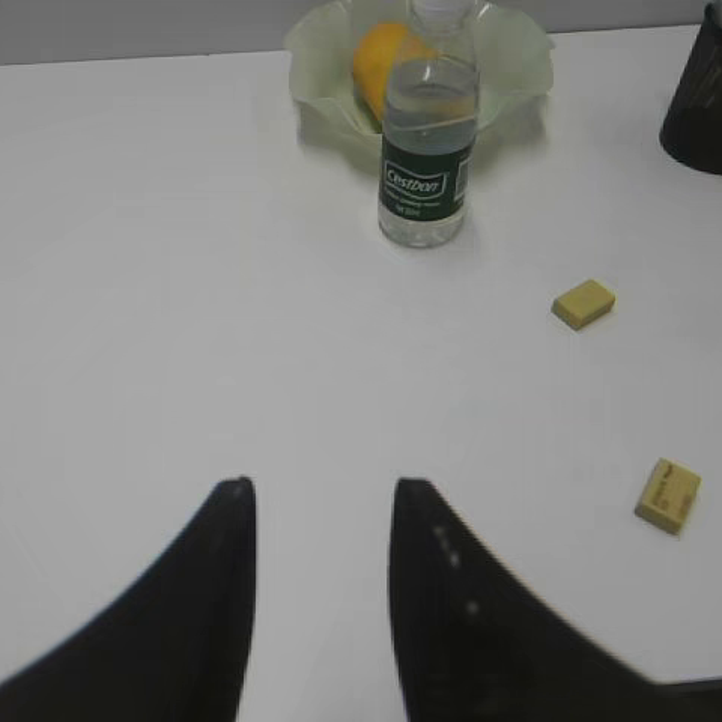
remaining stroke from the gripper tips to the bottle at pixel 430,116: 350 millimetres
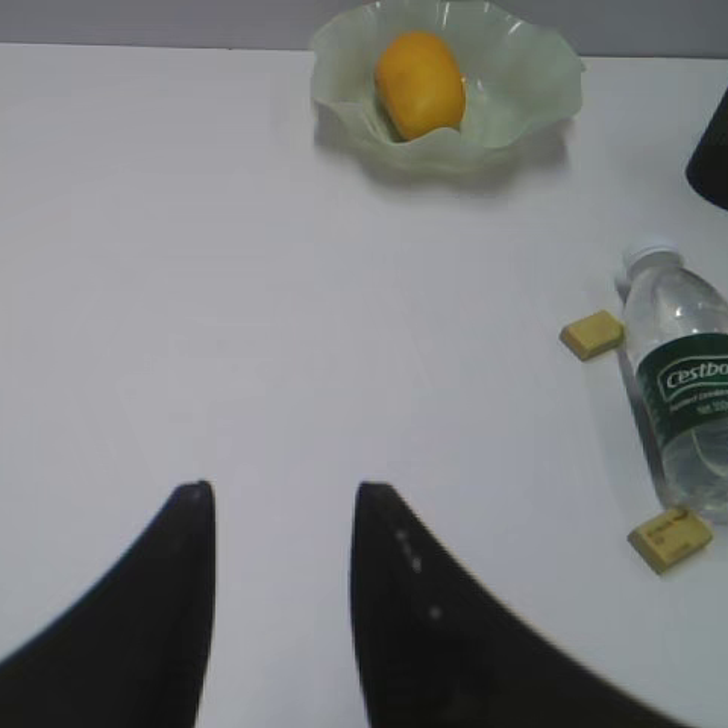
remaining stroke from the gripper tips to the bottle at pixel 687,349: 258 millimetres
